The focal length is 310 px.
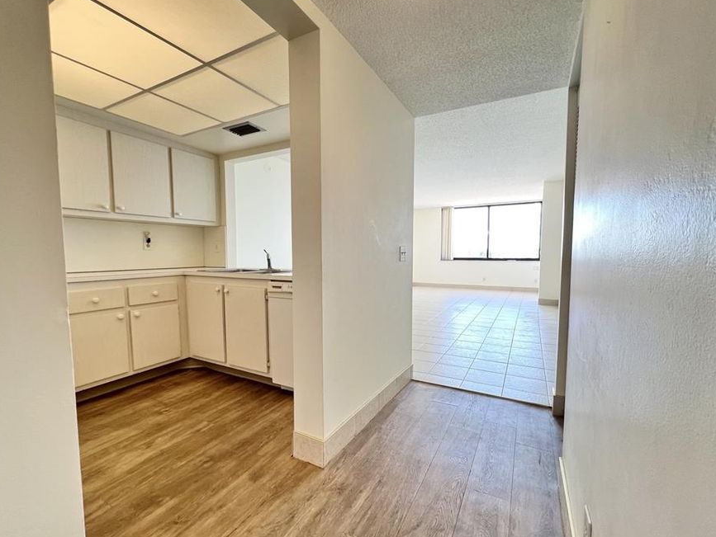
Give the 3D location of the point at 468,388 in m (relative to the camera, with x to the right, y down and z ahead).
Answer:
(0.88, 0.95, 2.45)

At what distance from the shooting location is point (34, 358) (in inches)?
18.1

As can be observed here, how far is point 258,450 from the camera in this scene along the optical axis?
1695 mm

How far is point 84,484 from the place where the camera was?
1458 mm

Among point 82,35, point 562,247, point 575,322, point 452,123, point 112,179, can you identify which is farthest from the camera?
point 452,123

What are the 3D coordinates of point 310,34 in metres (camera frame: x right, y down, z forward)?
(-0.22, -1.09, 1.46)

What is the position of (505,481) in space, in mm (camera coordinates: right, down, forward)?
(705, 1015, 1460)

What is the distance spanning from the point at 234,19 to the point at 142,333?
2.33 meters

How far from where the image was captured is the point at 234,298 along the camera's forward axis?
100 inches

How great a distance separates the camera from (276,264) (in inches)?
172

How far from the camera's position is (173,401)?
2290 mm

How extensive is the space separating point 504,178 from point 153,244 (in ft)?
17.4

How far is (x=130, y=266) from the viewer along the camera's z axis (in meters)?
2.96

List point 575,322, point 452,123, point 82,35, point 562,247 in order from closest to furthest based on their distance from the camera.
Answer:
point 575,322
point 82,35
point 562,247
point 452,123

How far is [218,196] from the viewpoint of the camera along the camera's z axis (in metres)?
3.39

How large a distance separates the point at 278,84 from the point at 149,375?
257cm

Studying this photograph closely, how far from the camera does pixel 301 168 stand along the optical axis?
151 centimetres

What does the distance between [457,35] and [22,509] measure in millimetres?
2134

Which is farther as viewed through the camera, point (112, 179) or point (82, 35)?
point (112, 179)

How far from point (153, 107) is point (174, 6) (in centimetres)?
117

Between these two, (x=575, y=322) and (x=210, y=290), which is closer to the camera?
(x=575, y=322)

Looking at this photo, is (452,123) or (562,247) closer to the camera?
(562,247)

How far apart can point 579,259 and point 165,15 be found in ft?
6.91
